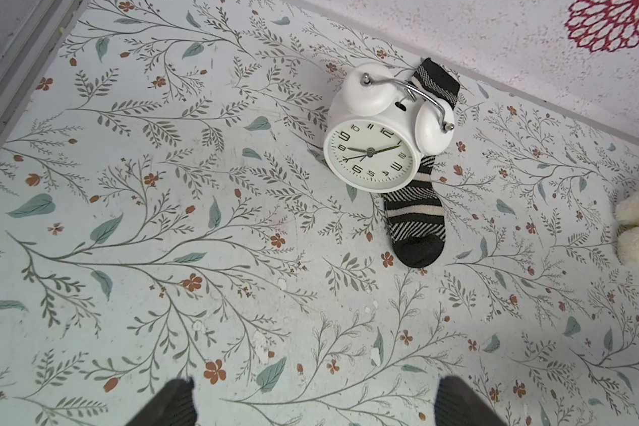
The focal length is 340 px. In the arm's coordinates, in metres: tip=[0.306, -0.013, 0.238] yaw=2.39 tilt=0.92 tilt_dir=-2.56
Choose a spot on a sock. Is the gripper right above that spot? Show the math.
Sock: at (412, 205)
Spot straight below the gripper: (244, 375)
Error right in the image ≈ 0.181 m
Error up in the image ≈ 0.172 m
Image right, in the arm's axes = (cos(yaw), sin(yaw)) = (cos(2.39), sin(2.39)) = (-0.731, 0.683)
Image up, in the arm's axes = (-sin(yaw), cos(yaw)) = (-0.683, -0.731)
Move = error right · image right + error up · image up = 0.181 · (-0.731, 0.683) + 0.172 · (-0.683, -0.731) = (-0.250, -0.002) m
Target = tip + move = (0.306, -0.013) + (-0.250, -0.002) = (0.056, -0.015) m
Length of the move = √((-0.250)² + (-0.002)²) = 0.250 m
Lined up (within 0.02 m)? 0.250 ≥ 0.02, so no
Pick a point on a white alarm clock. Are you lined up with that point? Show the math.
White alarm clock: at (389, 123)
Spot straight below the gripper: (244, 375)
Error right in the image ≈ 0.101 m
Error up in the image ≈ 0.198 m
Image right, in the arm's axes = (cos(yaw), sin(yaw)) = (cos(2.39), sin(2.39)) = (-0.731, 0.683)
Image up, in the arm's axes = (-sin(yaw), cos(yaw)) = (-0.683, -0.731)
Move = error right · image right + error up · image up = 0.101 · (-0.731, 0.683) + 0.198 · (-0.683, -0.731) = (-0.209, -0.076) m
Target = tip + move = (0.306, -0.013) + (-0.209, -0.076) = (0.097, -0.089) m
Length of the move = √((-0.209)² + (-0.076)²) = 0.222 m
Lined up (within 0.02 m)? 0.222 ≥ 0.02, so no
